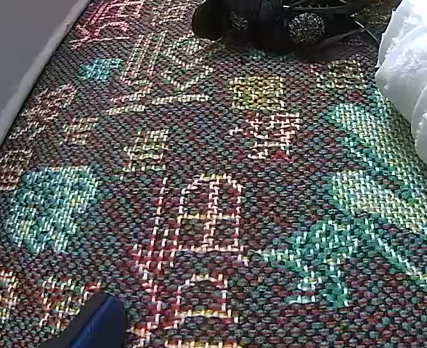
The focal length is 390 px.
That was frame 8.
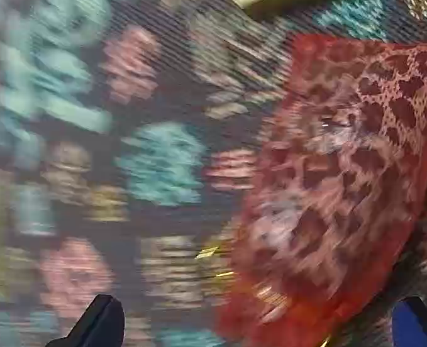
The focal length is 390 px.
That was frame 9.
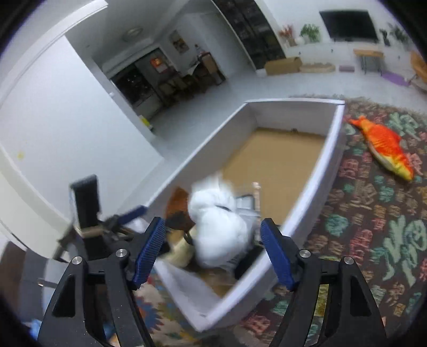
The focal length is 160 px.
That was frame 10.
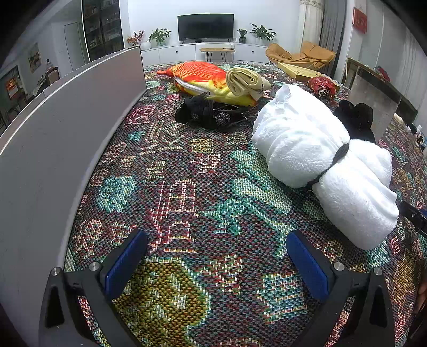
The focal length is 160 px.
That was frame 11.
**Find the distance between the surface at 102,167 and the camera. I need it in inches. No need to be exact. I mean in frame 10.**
53

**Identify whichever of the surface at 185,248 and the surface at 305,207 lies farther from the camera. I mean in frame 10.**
surface at 185,248

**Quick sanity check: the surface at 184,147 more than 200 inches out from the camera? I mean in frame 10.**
No

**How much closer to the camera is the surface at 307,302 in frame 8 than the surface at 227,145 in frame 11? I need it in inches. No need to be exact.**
3

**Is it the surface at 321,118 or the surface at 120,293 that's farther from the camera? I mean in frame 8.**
surface at 321,118

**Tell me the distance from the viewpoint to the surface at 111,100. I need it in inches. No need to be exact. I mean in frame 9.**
8

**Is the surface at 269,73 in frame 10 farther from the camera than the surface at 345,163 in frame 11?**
Yes

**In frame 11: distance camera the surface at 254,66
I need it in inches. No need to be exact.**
18

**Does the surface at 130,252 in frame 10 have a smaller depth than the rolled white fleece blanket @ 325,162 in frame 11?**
Yes

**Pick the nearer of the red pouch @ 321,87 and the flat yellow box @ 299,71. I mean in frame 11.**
red pouch

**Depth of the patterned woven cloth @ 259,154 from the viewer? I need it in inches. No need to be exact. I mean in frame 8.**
7

